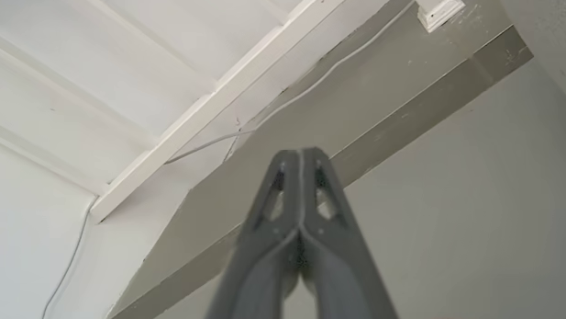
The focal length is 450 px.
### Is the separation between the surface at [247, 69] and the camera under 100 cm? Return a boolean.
true

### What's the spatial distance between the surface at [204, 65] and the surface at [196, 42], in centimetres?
Approximately 5.7 cm.

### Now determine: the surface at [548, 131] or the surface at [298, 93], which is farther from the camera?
I'd go with the surface at [298, 93].

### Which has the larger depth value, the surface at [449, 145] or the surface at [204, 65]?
The surface at [204, 65] is deeper.

